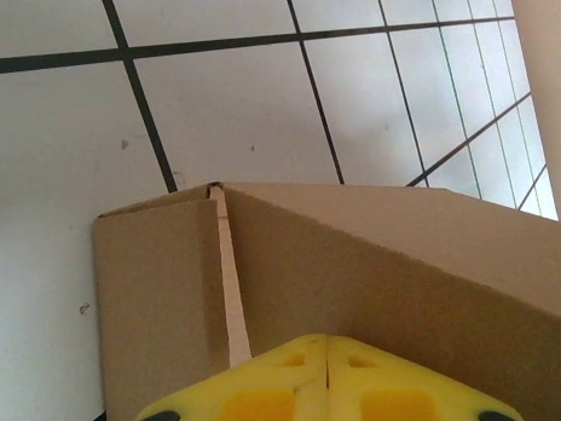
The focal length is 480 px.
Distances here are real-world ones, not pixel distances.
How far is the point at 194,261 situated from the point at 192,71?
0.093 metres

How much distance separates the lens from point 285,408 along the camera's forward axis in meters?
0.072

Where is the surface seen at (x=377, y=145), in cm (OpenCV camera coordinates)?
(5.7, -3.8, 27.5)

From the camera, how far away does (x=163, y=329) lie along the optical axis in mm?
119

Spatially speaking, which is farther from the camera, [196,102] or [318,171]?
[318,171]

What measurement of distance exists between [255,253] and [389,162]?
194 millimetres

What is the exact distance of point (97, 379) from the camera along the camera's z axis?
140 mm

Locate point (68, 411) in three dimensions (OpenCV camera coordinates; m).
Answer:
(-0.056, 0.054, 0.134)

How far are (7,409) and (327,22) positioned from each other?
21.4 centimetres

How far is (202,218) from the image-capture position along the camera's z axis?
4.31 inches

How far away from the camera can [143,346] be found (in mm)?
126

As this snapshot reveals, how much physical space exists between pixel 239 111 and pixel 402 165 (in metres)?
0.140

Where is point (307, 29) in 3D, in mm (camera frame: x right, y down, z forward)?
(14, -91, 235)

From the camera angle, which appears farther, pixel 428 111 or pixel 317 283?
pixel 428 111

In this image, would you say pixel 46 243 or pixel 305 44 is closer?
pixel 46 243

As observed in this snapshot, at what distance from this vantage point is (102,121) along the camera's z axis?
0.486ft

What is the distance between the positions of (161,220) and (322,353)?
0.179ft

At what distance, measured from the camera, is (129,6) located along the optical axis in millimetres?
159

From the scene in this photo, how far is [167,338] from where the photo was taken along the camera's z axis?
0.388ft

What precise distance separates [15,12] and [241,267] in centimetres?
9.4

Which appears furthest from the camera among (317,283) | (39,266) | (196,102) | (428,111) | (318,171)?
(428,111)

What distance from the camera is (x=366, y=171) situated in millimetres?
264

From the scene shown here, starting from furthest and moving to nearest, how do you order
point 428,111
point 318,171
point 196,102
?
point 428,111 → point 318,171 → point 196,102
